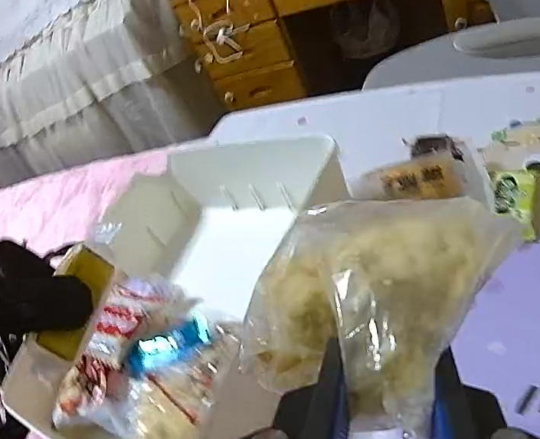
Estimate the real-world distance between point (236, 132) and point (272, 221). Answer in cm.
22.9
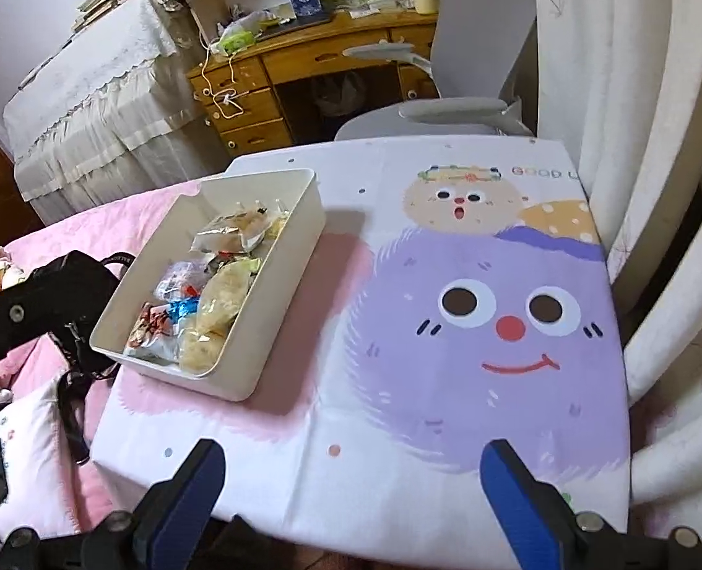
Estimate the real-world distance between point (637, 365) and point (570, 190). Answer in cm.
30.1
